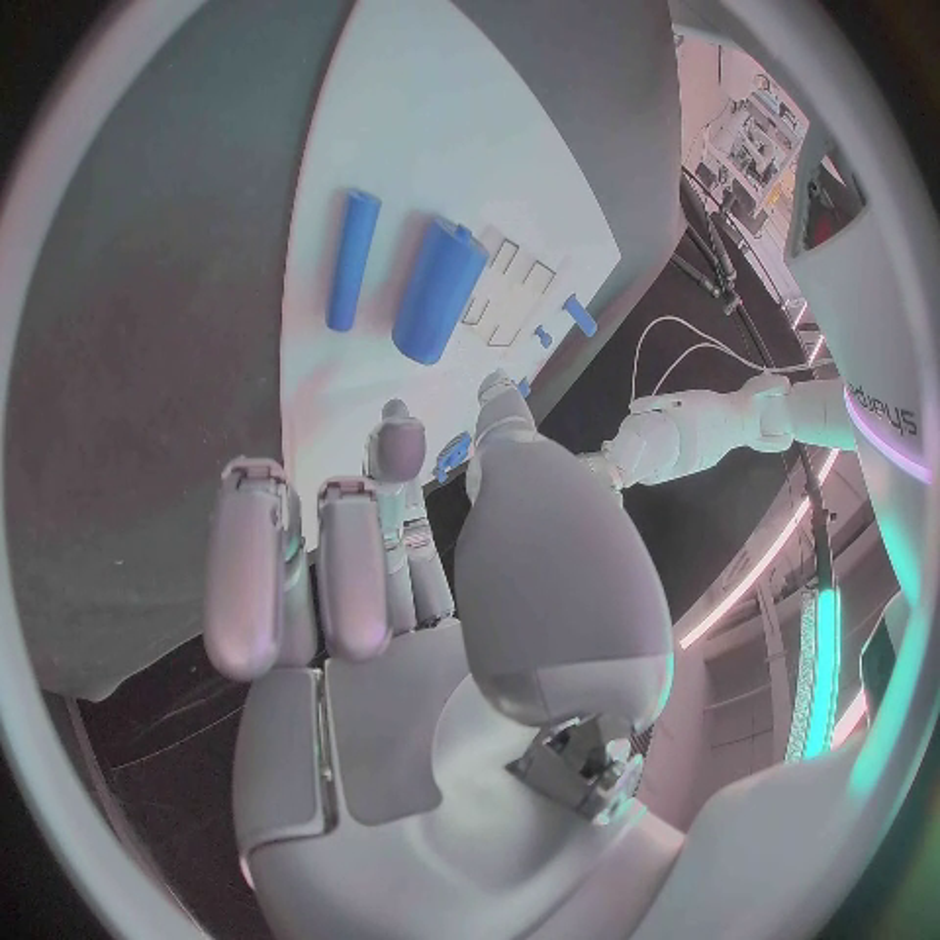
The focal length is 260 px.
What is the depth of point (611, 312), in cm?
45.4
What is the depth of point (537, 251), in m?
0.176
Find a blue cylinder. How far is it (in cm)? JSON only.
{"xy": [449, 265], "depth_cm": 11.0}
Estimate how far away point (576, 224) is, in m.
0.177
